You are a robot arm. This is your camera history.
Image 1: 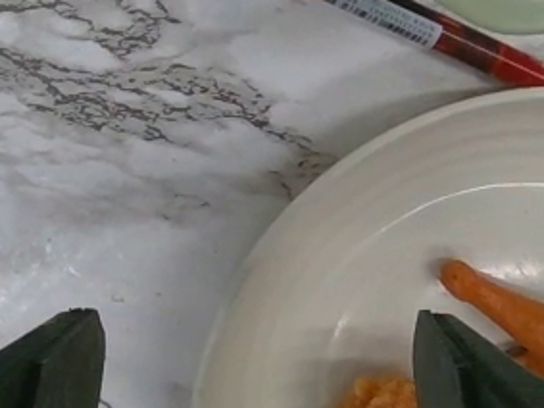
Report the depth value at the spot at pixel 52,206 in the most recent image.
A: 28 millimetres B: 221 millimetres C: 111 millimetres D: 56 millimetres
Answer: B
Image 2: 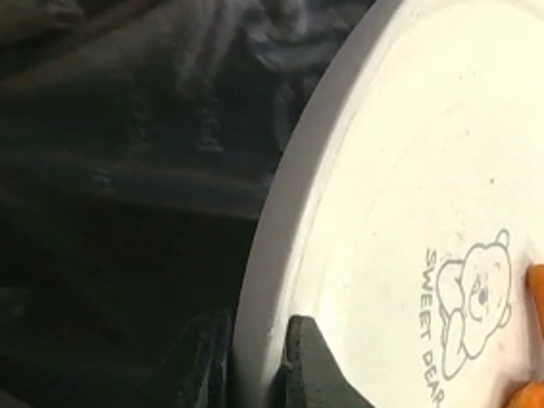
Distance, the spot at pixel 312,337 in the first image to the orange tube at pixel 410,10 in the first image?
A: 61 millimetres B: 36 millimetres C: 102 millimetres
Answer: C
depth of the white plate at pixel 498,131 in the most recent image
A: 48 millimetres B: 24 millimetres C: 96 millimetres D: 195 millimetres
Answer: D
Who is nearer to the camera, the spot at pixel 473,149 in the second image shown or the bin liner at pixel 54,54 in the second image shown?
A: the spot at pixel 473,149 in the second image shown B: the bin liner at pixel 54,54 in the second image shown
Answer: A
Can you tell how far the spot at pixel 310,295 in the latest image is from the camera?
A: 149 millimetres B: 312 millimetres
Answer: A
